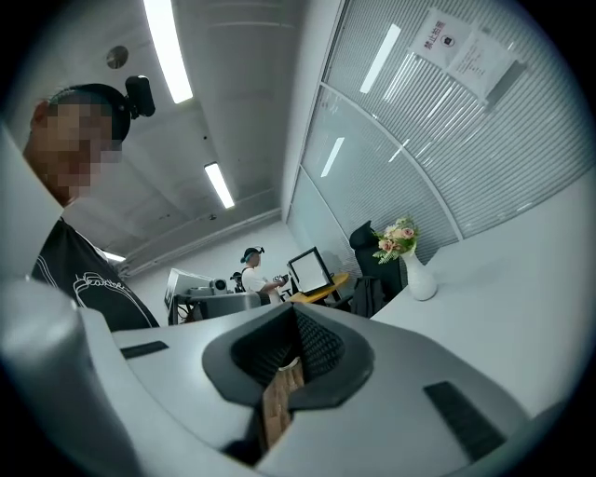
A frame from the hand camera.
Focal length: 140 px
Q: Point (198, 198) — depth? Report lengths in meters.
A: 3.195 meters
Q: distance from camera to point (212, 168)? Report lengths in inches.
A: 71.7 inches
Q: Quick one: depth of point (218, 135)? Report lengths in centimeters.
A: 207.2 centimeters
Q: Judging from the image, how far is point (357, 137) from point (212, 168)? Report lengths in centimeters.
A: 197.7 centimeters
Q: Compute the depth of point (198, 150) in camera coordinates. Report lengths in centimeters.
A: 215.8 centimeters
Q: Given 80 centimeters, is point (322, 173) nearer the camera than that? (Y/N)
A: N
